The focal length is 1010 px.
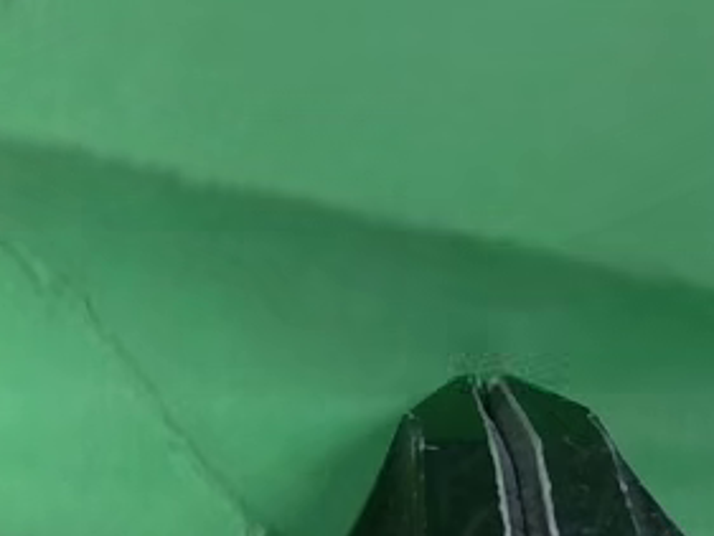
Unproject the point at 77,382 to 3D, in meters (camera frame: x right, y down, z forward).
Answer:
(-0.025, 0.010, 0.090)

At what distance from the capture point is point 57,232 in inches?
3.67

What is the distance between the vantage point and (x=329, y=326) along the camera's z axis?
0.09 m

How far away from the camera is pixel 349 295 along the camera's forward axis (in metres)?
0.10

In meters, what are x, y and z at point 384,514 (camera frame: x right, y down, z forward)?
(0.002, 0.017, 0.070)

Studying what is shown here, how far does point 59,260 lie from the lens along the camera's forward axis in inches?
3.67

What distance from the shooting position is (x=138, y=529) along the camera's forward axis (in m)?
0.09

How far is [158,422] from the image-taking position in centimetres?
8.9

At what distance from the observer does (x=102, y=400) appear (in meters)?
0.09

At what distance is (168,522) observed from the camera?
86 mm

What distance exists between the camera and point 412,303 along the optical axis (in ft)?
0.31

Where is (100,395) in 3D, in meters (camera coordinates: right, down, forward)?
(-0.023, 0.011, 0.090)

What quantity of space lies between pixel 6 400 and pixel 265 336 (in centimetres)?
2.3
